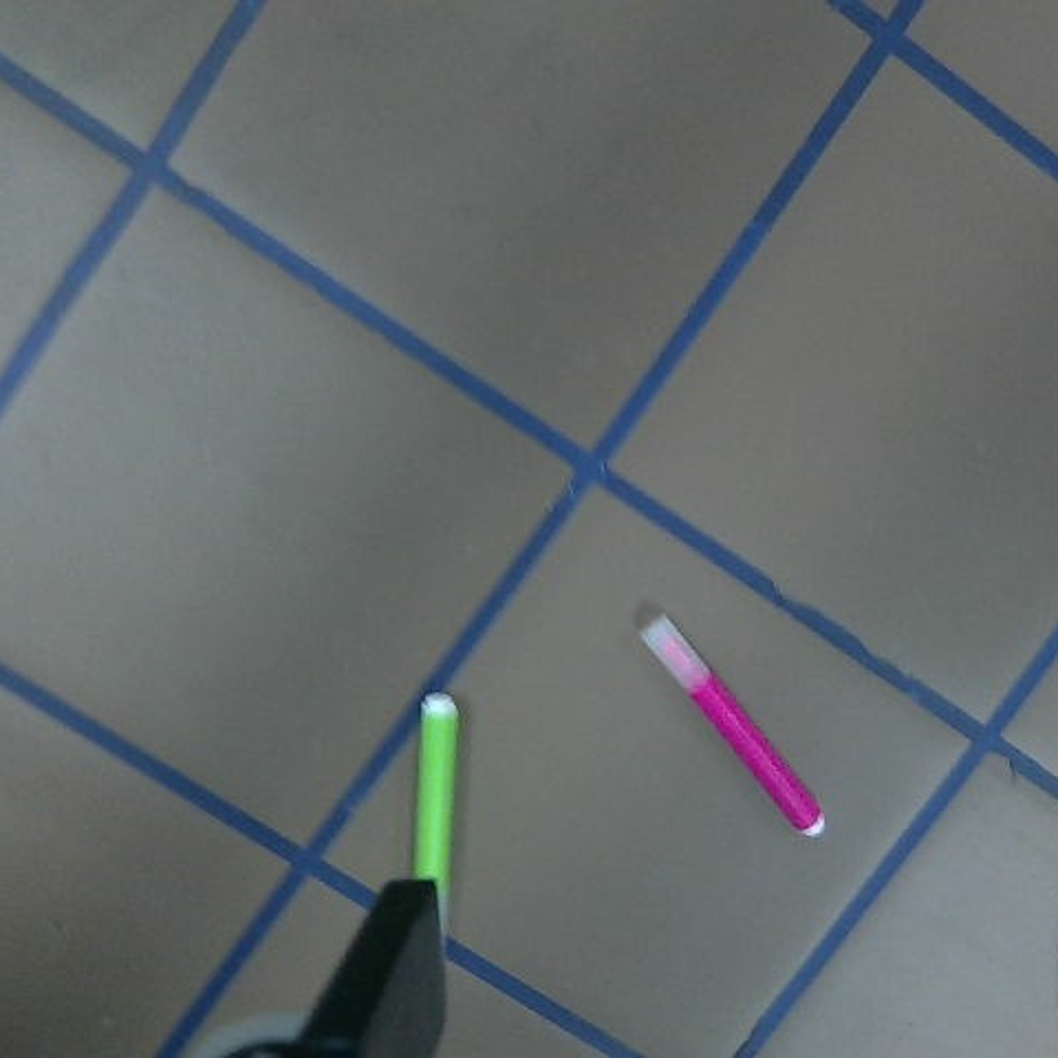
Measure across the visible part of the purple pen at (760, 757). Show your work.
Actual span ~ 13.6 cm
Opposite edges: (650, 621), (820, 832)
Span in pixels = sqrt((820 - 650)**2 + (832 - 621)**2) = 271 px
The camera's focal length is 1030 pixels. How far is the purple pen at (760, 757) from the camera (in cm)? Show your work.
Depth = focal length * actual span / span in pixels = 1030 * 13.6 / 271 = 51.7 cm
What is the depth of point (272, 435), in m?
0.473
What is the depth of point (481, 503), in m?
0.482
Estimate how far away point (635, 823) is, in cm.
50.7
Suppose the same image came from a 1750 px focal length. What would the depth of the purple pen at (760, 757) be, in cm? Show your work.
Depth = focal length * actual span / span in pixels = 1750 * 13.6 / 271 = 87.8 cm
